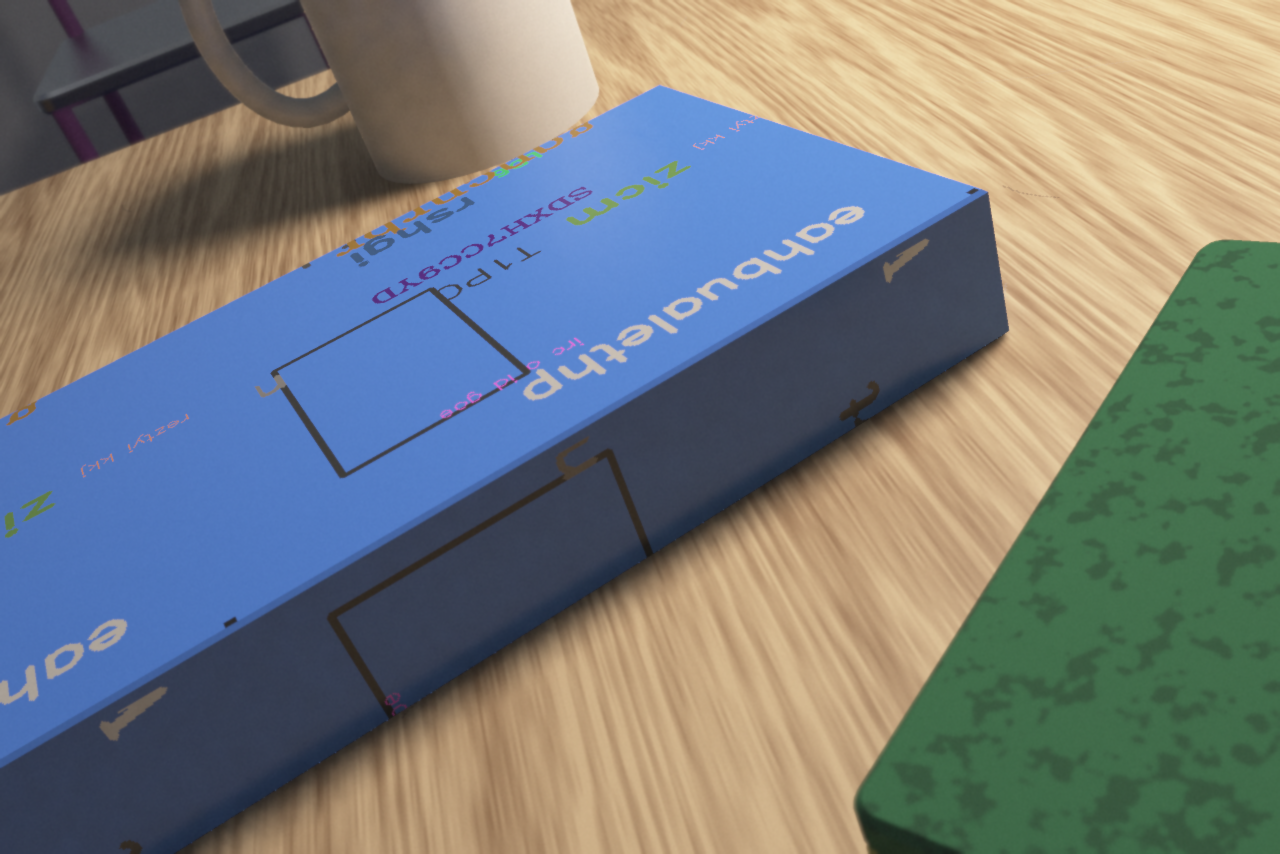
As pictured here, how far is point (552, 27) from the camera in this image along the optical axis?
39.4cm

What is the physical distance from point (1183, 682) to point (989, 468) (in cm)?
8.9

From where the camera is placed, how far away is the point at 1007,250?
0.864 feet

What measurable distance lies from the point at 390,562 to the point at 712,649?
5.3 centimetres

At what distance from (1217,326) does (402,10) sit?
10.96 inches

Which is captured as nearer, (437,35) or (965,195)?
(965,195)

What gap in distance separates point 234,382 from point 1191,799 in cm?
19.8

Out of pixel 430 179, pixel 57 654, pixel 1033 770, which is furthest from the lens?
pixel 430 179

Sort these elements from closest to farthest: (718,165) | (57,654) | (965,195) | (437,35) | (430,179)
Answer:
(57,654) < (965,195) < (718,165) < (437,35) < (430,179)

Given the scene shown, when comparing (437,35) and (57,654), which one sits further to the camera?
(437,35)

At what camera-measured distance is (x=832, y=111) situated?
352mm

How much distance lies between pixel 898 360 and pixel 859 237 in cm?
2.4

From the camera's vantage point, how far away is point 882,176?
237mm

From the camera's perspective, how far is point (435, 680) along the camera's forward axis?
0.20 metres

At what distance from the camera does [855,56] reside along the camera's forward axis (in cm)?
38.1

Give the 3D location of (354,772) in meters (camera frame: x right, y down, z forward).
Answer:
(-0.046, 0.056, 0.196)

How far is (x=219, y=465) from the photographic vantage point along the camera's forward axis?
22.4 cm

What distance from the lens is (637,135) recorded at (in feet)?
0.96

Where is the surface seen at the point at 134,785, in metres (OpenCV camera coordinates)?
(-0.077, 0.055, 0.185)

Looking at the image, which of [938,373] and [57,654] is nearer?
[57,654]

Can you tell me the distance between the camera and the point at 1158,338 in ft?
0.55

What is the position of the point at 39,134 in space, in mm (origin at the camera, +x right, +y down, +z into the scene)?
(-1411, -687, 2850)

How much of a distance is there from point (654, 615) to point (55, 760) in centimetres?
9.3
